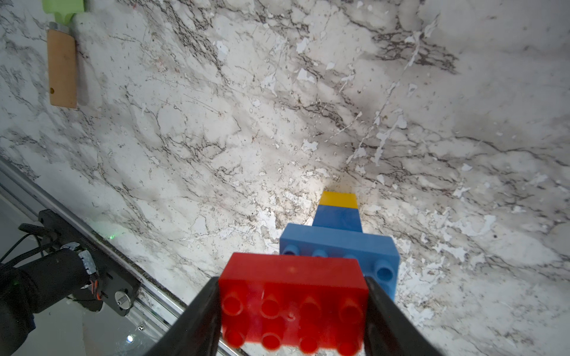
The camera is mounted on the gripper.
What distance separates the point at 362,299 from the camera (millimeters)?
It's about 77 millimeters away.
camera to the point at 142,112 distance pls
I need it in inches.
9.5 inches or so.
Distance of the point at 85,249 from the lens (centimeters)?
That's 30.6 centimeters.
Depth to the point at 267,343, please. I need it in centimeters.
About 8.1 centimeters.
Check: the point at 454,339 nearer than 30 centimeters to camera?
Yes.
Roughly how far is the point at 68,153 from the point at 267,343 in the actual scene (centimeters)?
Straight line: 38.8 centimeters.
